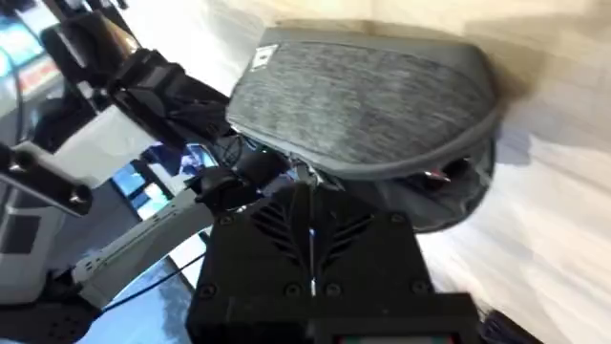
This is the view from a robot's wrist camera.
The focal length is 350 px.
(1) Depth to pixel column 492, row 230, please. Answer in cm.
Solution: Around 28.4cm
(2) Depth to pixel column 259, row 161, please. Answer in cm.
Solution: Around 57.9cm
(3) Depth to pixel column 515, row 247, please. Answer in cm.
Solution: Around 27.8cm
